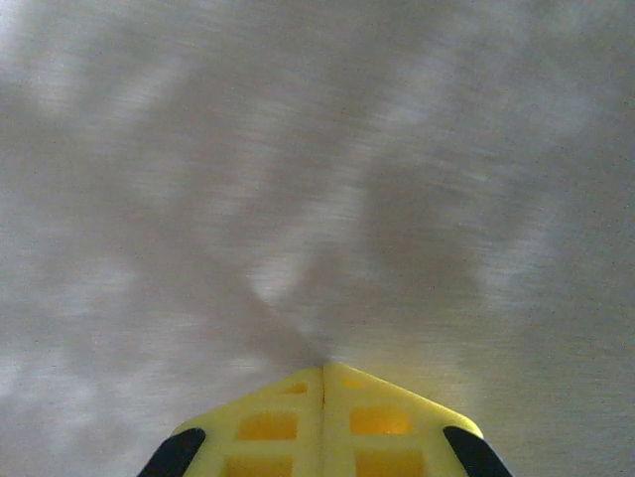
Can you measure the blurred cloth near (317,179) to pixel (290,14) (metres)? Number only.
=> 0.033
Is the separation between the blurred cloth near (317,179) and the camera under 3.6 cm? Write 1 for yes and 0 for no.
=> 0
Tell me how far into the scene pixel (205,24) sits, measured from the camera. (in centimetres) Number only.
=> 8.3
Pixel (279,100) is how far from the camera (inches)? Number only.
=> 3.3
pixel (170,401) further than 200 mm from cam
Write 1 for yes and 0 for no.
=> 0
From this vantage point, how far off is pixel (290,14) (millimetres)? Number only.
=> 77
